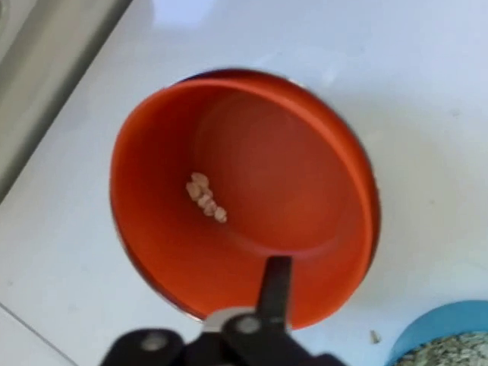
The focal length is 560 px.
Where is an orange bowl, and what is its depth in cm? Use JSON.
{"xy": [234, 127], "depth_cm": 28.5}
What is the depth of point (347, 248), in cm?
27.6
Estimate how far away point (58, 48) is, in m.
0.289
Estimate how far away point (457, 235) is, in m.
0.289
